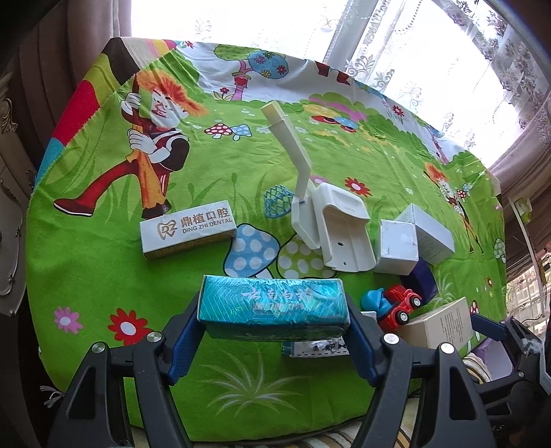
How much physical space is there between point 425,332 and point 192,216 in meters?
0.21

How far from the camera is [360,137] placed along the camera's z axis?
34.8 centimetres

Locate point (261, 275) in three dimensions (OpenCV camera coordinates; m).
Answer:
(-0.008, 0.030, 0.170)

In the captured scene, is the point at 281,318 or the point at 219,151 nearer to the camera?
the point at 281,318

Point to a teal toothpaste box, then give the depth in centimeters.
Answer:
(272, 307), 8.9 centimeters

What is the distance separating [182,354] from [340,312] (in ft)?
0.23

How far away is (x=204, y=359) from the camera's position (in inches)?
5.08

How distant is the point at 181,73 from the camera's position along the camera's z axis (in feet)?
0.82

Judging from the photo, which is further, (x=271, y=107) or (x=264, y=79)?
(x=264, y=79)

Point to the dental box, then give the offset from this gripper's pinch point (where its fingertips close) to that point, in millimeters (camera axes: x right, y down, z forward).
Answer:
(188, 227), offset (-66, -43, 28)

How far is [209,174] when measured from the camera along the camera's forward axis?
210 millimetres

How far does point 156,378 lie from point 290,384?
11.9 cm

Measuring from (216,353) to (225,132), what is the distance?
25.4cm

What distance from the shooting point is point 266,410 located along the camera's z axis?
11.9 cm

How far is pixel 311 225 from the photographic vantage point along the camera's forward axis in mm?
180

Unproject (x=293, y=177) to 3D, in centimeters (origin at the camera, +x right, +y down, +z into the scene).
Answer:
(2.4, -6.9, 23.5)

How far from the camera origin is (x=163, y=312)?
0.445 ft

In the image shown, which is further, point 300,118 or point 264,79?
point 264,79

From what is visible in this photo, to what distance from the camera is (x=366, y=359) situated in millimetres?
64
